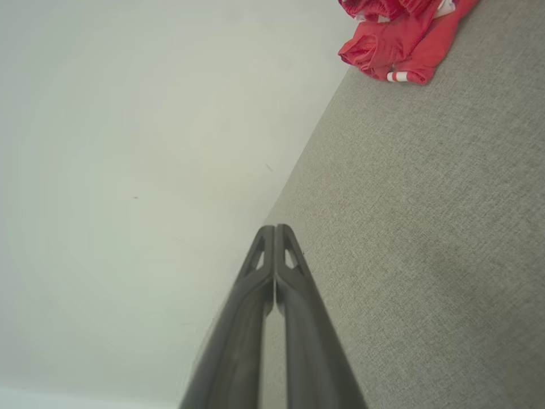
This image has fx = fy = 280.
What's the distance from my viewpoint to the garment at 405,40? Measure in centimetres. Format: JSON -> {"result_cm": 22.7}
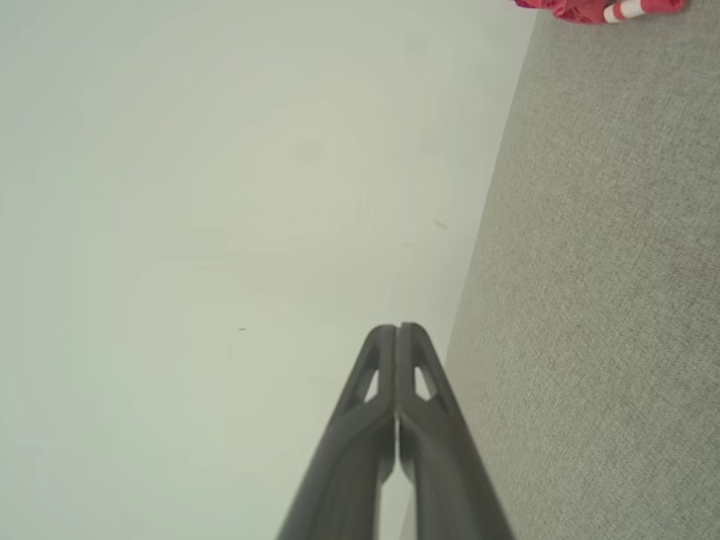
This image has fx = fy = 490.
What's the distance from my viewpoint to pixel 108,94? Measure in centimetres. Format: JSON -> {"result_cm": 53.8}
